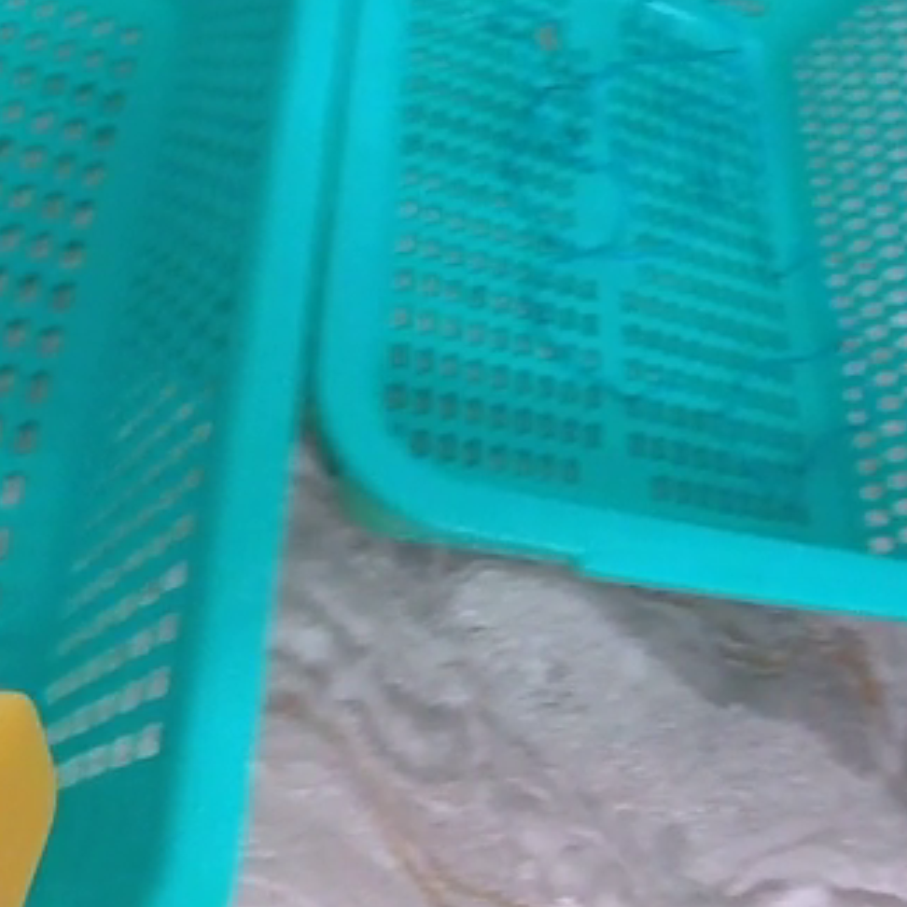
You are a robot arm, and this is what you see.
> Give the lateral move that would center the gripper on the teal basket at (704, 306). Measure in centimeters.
right: 4.6
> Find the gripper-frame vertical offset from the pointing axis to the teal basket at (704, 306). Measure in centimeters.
down: 10.5
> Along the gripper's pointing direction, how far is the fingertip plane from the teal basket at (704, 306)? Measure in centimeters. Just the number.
33.6
